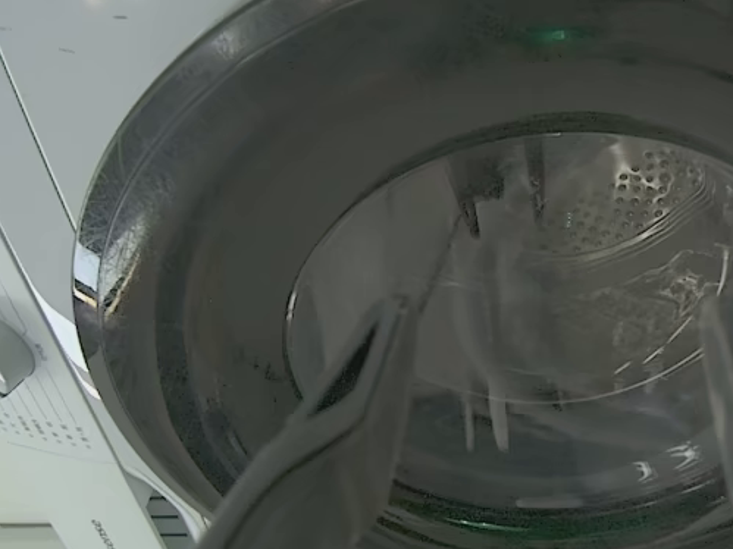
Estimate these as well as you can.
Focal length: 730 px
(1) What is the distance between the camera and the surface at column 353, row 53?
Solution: roughly 11.1 in
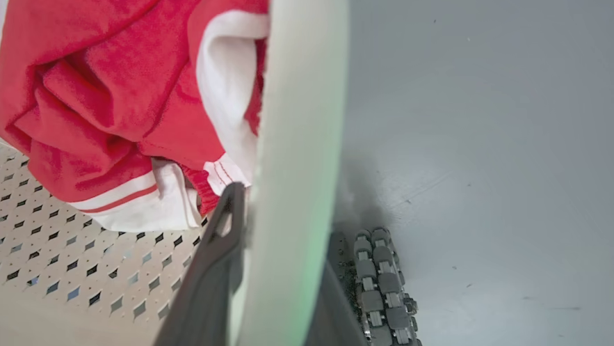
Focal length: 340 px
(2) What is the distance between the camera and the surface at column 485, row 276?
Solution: roughly 18.7 in
